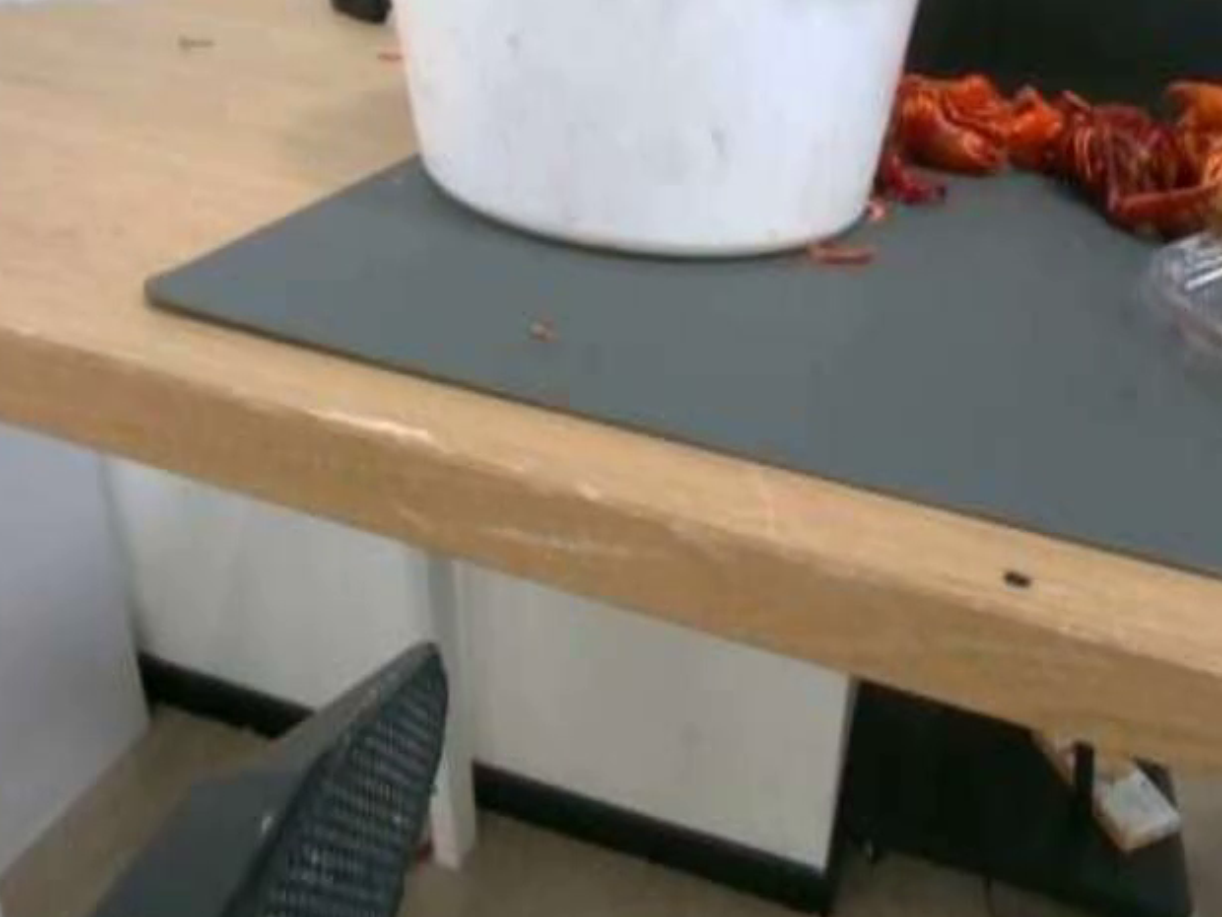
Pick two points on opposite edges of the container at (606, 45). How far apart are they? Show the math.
Real size: about 17.6 cm
Edge pixels: (398, 11), (891, 93)
Size in pixels = sqrt((891 - 398)^2 + (93 - 11)^2) = 500 px
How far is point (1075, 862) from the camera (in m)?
1.138
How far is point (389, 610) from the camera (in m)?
1.155
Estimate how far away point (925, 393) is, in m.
0.281
